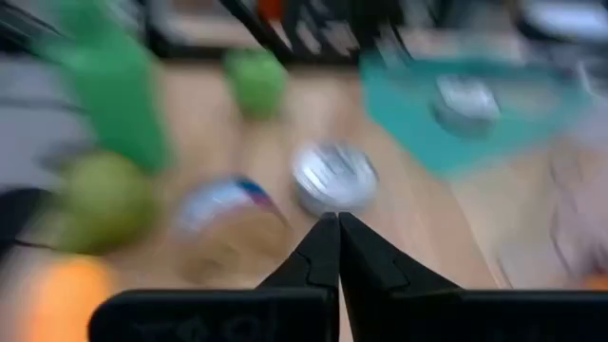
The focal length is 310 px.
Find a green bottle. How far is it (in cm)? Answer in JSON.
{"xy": [104, 62], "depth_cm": 24.8}
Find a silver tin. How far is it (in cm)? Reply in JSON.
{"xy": [334, 172], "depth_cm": 31.0}
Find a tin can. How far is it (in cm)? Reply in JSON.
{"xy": [235, 232], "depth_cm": 23.1}
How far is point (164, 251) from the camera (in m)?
0.271
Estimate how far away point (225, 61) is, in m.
0.519
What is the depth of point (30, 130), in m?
0.369
